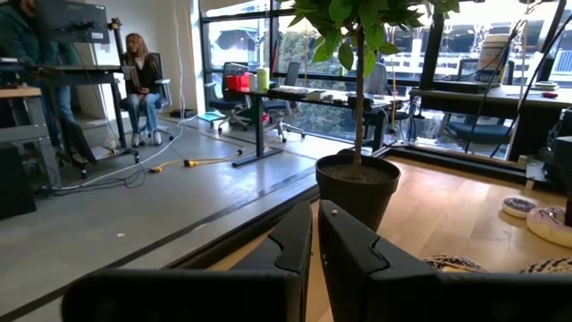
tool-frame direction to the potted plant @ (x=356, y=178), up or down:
down
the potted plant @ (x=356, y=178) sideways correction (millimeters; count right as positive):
78
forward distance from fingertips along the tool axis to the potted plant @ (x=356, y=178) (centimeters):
25.7
